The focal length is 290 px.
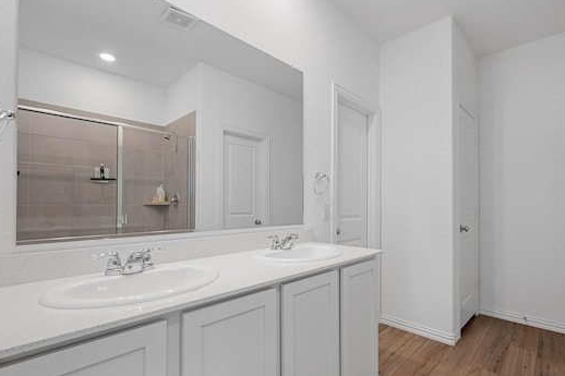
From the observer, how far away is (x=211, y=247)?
1543mm

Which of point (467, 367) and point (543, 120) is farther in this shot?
point (543, 120)

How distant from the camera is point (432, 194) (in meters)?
2.43

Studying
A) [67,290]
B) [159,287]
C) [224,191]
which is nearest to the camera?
[67,290]

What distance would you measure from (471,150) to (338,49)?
163 cm

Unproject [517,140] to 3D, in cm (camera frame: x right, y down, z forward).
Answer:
(228, -46, 268)

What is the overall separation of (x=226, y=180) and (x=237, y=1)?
1006mm

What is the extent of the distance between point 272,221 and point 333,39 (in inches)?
61.0

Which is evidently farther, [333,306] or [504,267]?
[504,267]

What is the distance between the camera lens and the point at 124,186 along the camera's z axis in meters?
1.33

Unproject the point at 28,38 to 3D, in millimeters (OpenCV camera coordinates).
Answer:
(-901, -532, 1177)

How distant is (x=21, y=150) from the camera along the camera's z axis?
1133mm

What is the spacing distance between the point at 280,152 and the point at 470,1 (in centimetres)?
192

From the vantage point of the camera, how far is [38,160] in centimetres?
117

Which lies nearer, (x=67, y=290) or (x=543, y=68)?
(x=67, y=290)

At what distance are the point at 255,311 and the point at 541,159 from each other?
3009 millimetres

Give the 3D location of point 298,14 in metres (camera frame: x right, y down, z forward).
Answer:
(0.12, -1.19, 2.10)

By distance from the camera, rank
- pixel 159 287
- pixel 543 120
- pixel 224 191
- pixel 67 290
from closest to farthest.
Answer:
pixel 67 290 < pixel 159 287 < pixel 224 191 < pixel 543 120

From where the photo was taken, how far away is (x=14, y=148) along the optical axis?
111cm

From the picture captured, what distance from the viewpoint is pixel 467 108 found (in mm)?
2658

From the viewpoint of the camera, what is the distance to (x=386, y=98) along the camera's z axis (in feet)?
9.28

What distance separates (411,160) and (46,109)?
8.14ft

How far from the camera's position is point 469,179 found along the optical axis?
2.69m
